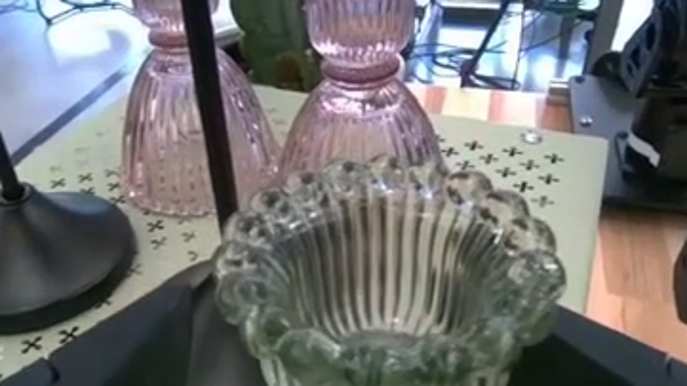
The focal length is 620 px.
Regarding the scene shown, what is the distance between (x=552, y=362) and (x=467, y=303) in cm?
1.4

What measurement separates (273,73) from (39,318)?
0.809 ft

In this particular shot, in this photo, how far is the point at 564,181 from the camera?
0.805 ft

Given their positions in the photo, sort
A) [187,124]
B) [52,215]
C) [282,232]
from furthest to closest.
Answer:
[187,124] > [52,215] > [282,232]

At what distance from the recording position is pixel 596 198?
23.7cm

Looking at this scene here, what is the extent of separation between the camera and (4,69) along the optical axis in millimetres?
2741

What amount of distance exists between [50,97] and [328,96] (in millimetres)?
2622

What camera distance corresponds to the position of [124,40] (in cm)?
299.5

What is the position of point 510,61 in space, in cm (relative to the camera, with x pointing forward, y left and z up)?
(253.4, -65.5, 52.0)

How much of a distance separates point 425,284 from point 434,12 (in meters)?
2.770

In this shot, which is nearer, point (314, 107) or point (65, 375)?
point (65, 375)

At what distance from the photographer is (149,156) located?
0.750 ft

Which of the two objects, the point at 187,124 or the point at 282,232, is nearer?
the point at 282,232

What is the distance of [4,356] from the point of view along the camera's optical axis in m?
0.175

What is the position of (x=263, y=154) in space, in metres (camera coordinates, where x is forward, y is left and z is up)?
(0.241, 0.032, 0.015)

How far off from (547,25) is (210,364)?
2714 millimetres

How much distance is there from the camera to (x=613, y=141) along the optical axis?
51.9 centimetres

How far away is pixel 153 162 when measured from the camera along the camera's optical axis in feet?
0.747

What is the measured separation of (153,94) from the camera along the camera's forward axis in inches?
8.83

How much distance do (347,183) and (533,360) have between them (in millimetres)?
36

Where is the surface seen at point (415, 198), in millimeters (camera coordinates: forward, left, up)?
(93, -10, -1)

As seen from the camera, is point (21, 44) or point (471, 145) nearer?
point (471, 145)

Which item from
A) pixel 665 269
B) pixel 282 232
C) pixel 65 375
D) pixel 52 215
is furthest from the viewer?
pixel 665 269
